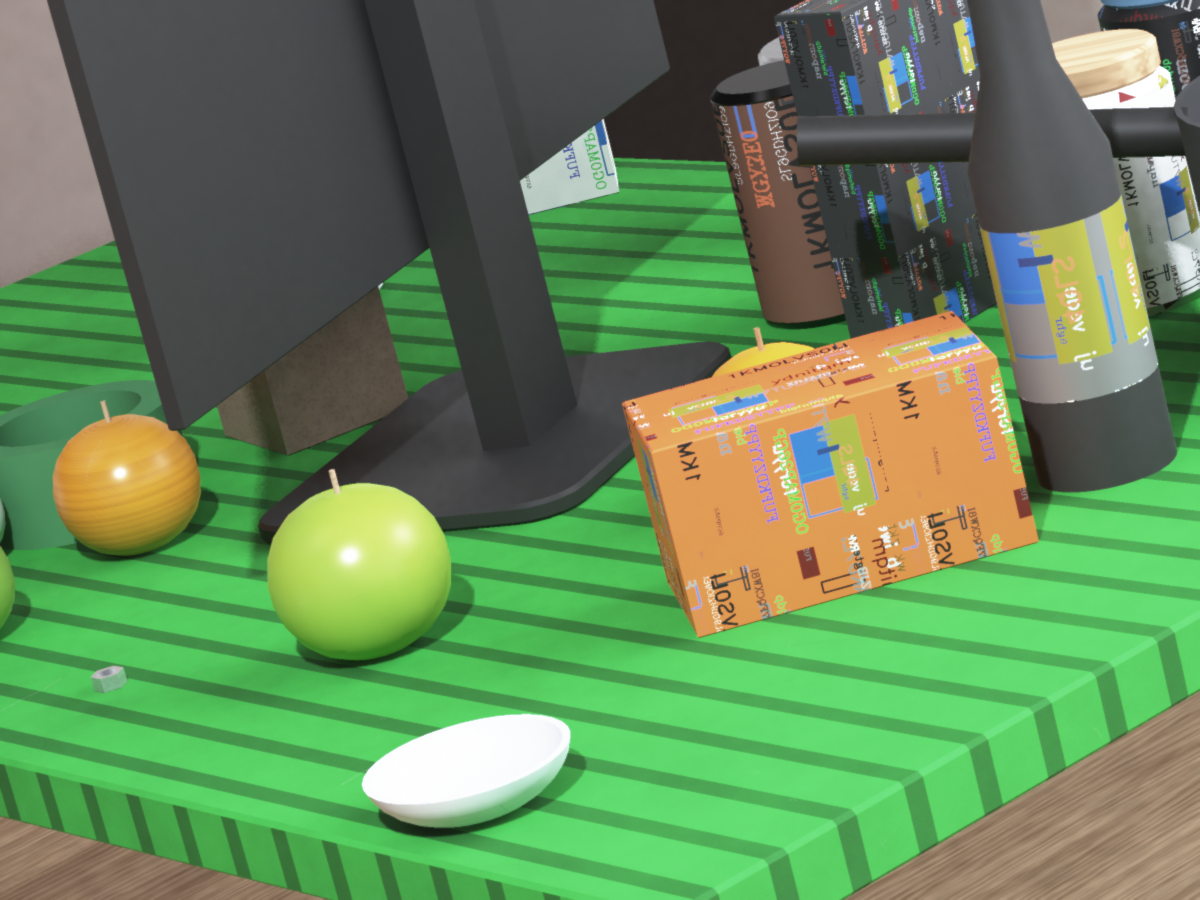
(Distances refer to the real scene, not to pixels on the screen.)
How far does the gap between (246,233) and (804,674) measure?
35.6 centimetres

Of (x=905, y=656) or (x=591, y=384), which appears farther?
(x=591, y=384)

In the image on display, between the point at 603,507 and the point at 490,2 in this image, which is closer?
the point at 603,507

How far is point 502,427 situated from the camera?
216.1 cm

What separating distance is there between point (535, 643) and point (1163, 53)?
0.507 meters

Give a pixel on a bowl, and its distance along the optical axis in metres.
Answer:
[469, 770], 1.776 metres

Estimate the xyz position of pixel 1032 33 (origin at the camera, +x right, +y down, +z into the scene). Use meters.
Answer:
(0.177, -0.170, 1.889)

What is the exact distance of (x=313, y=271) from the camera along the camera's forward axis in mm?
2050

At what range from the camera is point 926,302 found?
2.192 meters

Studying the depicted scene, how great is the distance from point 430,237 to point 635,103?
1891 mm

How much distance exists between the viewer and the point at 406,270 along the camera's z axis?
8.482 ft

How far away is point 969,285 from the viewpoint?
87.21 inches

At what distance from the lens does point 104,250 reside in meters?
2.821

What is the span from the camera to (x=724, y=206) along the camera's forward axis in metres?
2.547

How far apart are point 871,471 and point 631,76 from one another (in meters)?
0.529

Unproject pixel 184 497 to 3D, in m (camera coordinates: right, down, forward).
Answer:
(-0.194, 0.022, 2.163)

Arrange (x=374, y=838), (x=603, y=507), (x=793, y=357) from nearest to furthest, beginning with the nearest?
(x=374, y=838), (x=793, y=357), (x=603, y=507)

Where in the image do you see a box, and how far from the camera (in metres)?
(830, 472), 1.863 metres

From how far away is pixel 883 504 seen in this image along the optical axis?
1870mm
